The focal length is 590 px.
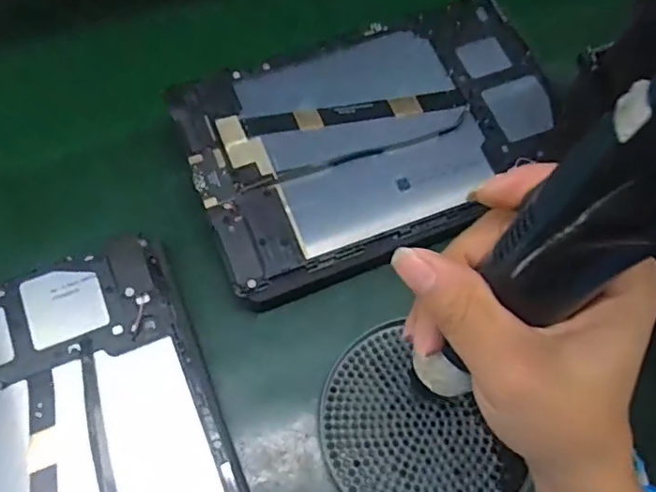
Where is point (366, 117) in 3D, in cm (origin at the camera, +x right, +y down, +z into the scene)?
(2.4, -8.2, 38.0)

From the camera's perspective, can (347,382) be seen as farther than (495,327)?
Yes

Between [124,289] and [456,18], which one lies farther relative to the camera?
[456,18]

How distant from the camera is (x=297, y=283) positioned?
33.6cm

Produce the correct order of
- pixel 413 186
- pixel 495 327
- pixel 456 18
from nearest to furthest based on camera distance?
pixel 495 327 < pixel 413 186 < pixel 456 18

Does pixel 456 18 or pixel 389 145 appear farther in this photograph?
pixel 456 18

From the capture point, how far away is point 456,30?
1.341 feet

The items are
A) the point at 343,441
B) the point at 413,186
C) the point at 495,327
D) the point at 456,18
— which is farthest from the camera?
the point at 456,18

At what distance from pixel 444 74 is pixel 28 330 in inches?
11.63

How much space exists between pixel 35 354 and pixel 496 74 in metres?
0.327

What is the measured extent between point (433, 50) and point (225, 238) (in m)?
0.191

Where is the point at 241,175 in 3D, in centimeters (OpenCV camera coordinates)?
(-5.2, -4.3, 35.4)

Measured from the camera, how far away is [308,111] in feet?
1.235

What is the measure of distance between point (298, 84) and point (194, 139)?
0.077 meters

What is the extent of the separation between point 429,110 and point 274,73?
0.103 m

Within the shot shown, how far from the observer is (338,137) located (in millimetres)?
373

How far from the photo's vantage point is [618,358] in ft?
0.675

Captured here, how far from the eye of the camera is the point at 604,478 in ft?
0.720

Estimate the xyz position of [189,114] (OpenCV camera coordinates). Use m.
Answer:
(-0.087, -0.083, 0.369)

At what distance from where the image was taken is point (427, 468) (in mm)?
314

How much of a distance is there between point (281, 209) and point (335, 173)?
4.2cm

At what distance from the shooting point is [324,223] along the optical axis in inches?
13.71

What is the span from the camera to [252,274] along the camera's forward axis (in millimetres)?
330
